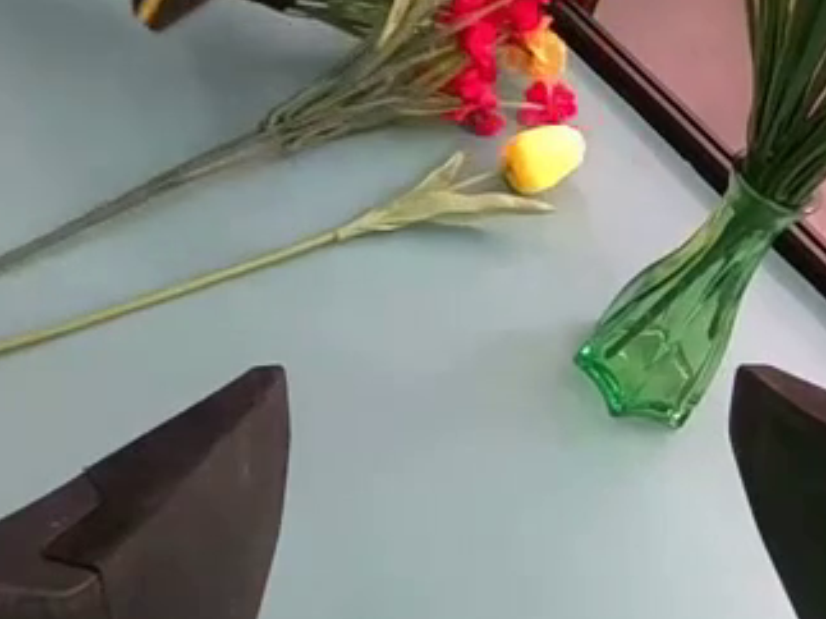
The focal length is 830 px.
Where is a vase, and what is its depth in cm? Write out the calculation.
Pixel: (653, 349)
Edge pixels: (642, 274), (733, 326)
Size in pixels = sqrt((733 - 642)^2 + (326 - 274)^2) = 105 px
Real size ≈ 4.2 cm
Distance from the camera = focal length * real size / size in pixels = 830 * 4.2 / 105 = 33.2 cm
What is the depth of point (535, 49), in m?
0.469
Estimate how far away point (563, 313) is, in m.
0.414
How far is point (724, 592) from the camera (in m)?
0.333
